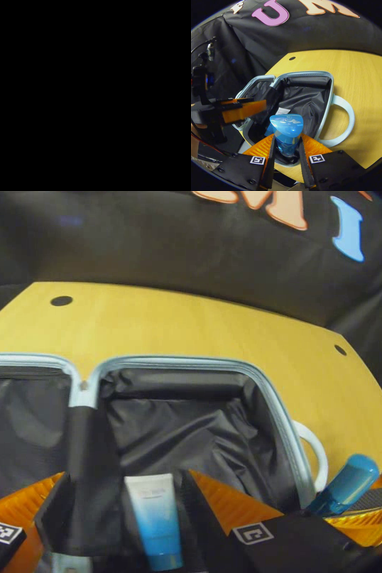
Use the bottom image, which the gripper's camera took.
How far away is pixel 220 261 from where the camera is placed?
0.514 m

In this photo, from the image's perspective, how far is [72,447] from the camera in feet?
0.521

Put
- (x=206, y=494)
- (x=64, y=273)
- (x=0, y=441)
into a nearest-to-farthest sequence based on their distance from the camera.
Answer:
(x=206, y=494) < (x=0, y=441) < (x=64, y=273)

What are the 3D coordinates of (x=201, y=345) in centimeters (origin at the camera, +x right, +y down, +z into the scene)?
(2.3, -8.0, 43.9)

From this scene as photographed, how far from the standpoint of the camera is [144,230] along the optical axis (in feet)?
1.346

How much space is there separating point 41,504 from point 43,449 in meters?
0.129

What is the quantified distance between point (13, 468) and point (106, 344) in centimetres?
27.4

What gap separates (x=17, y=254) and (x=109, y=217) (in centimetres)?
26.1

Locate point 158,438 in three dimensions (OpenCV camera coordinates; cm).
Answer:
(-3.6, 7.4, 25.2)

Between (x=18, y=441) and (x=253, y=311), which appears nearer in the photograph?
(x=18, y=441)

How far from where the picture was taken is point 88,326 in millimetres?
389

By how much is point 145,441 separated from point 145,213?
52.4cm

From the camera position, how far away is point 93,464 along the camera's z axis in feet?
0.529

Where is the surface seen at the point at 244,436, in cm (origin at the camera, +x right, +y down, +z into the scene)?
(7.2, 7.9, 28.3)

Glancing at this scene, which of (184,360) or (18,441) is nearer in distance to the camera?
(18,441)

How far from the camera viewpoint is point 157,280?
53.4 cm

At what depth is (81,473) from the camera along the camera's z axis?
0.145 m

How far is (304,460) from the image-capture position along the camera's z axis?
21.2cm

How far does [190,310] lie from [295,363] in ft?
0.943

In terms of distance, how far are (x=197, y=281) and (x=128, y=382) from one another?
0.435 meters

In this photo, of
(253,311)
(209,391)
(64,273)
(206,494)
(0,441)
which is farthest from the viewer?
(253,311)

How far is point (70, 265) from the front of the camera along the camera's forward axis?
0.443 m

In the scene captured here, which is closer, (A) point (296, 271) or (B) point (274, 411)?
(B) point (274, 411)
